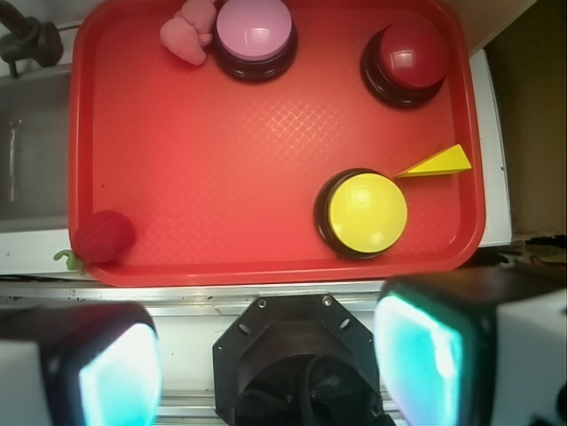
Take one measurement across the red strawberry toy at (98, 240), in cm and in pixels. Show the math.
Physical size ≈ 6.6 cm
Opposite edges: (67, 265), (126, 218)
Apparent size = √((126 - 67)² + (265 - 218)²) = 75 px
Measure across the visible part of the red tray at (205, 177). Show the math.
Physical size ≈ 40.7 cm
Opposite edges: (69, 143), (478, 143)
Apparent size = 478 - 69 = 409 px
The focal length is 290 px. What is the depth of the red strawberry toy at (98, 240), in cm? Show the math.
Depth = focal length × physical size / apparent size = 290 × 6.6 / 75 = 25.5 cm
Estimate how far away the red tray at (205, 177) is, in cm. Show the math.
Depth = focal length × physical size / apparent size = 290 × 40.7 / 409 = 28.9 cm
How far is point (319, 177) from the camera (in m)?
0.294
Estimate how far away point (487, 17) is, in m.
0.251
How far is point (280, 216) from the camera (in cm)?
29.2
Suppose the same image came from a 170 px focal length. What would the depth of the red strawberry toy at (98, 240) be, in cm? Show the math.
Depth = focal length × physical size / apparent size = 170 × 6.6 / 75 = 15.0 cm
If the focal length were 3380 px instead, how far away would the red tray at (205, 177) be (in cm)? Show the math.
Depth = focal length × physical size / apparent size = 3380 × 40.7 / 409 = 336.3 cm
